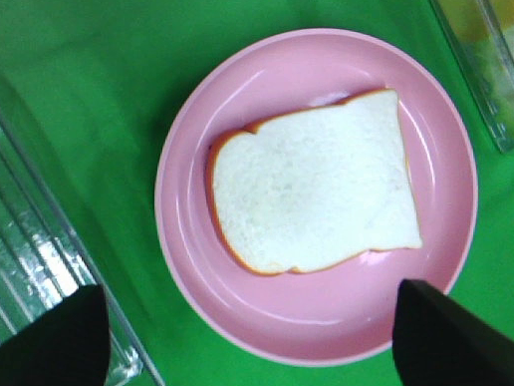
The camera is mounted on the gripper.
<question>Quick one: is the gripper right or left of the bread in the frame?</question>
<answer>left</answer>
<question>If the gripper moves right, does it get farther from the plate at (324, 318)?</question>
<answer>no</answer>
<question>If someone slid the bread over to the plate at (324, 318), would it travel up or down in the frame?</question>
<answer>down</answer>
